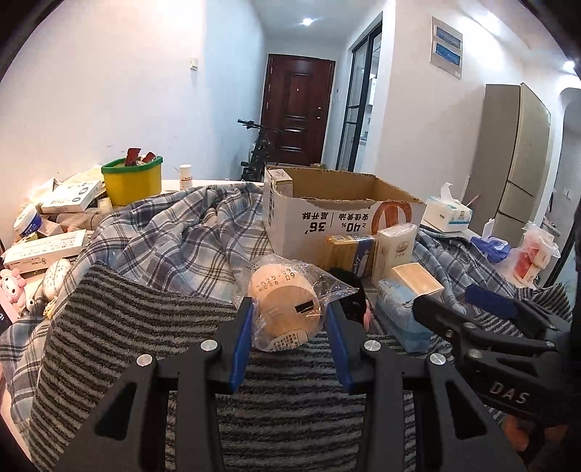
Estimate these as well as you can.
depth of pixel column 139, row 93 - 0.6m
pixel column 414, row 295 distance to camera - 0.2m
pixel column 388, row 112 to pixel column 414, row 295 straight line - 1.6m
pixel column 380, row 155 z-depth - 1.4m
